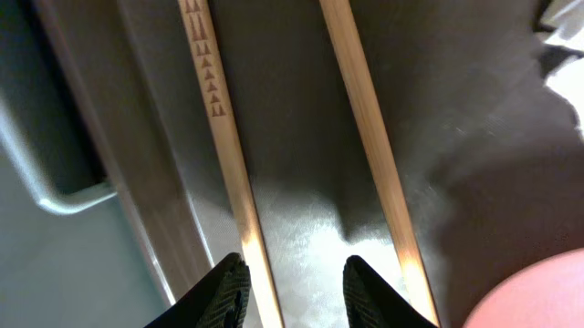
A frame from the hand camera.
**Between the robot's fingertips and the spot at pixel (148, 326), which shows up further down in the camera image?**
In the camera image, the spot at pixel (148, 326) appears further down.

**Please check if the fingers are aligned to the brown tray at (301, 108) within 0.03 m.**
no

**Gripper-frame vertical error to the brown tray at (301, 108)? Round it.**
Move the gripper 0.05 m up.

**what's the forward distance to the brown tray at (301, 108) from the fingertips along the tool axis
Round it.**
It's 0.02 m.

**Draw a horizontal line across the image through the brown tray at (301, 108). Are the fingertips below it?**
Yes.

